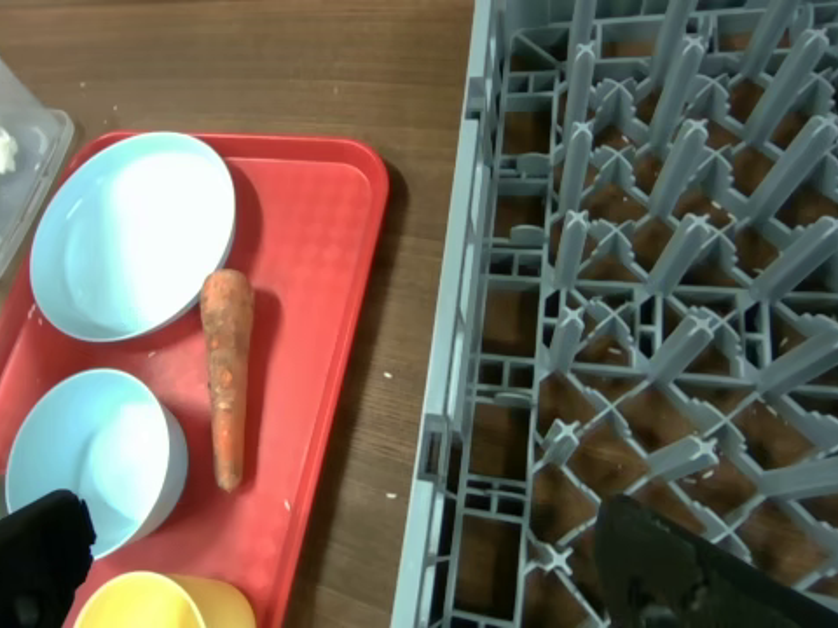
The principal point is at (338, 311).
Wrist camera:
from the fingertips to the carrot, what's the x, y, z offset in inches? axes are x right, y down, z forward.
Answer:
(-2.9, -1.9, 11.2)
